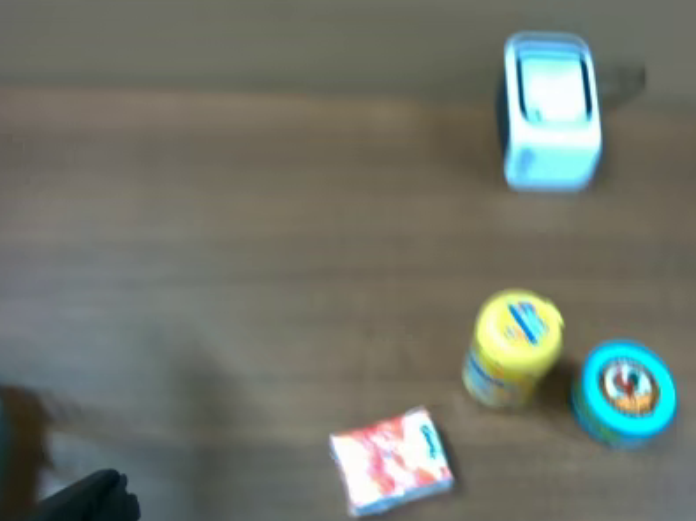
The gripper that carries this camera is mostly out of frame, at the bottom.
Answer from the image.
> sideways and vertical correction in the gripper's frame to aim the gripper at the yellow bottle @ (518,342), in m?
0.064 m right, 0.118 m down.
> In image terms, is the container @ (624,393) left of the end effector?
No.
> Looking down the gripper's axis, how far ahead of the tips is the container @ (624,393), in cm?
28.2 cm.
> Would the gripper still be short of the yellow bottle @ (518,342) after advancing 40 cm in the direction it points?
No.
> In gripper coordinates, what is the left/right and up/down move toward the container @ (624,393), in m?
0.153 m right, 0.180 m down.
